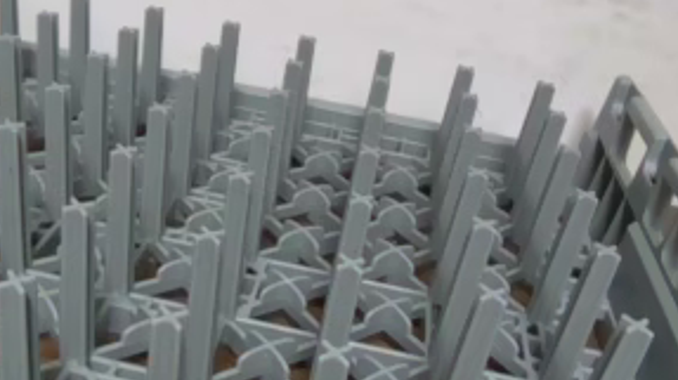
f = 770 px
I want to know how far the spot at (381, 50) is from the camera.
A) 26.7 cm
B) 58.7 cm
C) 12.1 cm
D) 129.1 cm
B)
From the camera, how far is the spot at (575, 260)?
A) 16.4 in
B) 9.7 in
A)
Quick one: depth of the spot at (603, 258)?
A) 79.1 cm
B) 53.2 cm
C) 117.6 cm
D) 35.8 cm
D)
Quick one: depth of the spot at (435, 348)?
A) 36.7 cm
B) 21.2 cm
A)
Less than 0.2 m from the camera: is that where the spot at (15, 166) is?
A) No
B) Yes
A)
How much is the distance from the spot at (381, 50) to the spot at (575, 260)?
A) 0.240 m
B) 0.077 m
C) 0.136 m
A)
